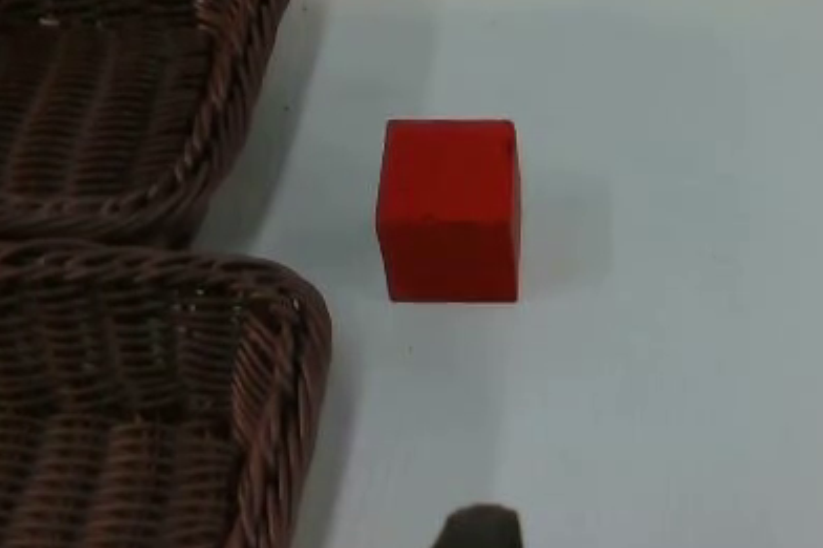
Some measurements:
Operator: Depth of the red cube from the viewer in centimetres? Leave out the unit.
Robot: 45
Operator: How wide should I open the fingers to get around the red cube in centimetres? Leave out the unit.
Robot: 5
